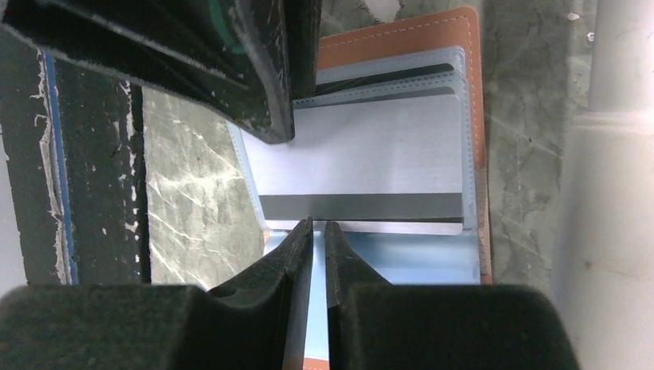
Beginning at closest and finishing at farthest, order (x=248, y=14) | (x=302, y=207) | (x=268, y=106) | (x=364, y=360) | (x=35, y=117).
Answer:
(x=364, y=360), (x=248, y=14), (x=268, y=106), (x=302, y=207), (x=35, y=117)

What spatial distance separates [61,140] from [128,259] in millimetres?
87

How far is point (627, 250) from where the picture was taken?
7.2 cm

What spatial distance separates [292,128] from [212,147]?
0.249ft

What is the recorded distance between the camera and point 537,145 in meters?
0.126

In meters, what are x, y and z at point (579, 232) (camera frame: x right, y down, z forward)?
(0.058, 0.011, 0.079)

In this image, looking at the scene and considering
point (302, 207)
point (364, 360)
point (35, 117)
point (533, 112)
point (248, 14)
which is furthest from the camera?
point (35, 117)

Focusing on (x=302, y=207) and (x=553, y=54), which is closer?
(x=553, y=54)

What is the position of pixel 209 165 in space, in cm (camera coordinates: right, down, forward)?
(-6.2, -1.0, 18.3)

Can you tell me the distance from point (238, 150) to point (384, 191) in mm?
71

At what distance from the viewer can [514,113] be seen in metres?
0.127

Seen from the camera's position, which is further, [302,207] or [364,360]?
[302,207]

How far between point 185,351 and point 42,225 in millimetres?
279

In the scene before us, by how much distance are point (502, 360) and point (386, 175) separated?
0.113m

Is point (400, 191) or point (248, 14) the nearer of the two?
point (248, 14)

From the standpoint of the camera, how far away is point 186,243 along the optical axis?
20.2 cm

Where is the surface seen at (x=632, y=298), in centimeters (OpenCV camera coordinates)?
(6.5, 2.4, 7.2)

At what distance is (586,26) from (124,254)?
10.30 inches

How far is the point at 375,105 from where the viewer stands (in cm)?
13.4

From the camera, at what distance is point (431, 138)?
13.0cm

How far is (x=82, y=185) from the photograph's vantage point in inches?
8.81

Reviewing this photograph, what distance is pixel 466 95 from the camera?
12.2 centimetres

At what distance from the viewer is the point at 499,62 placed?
0.410ft
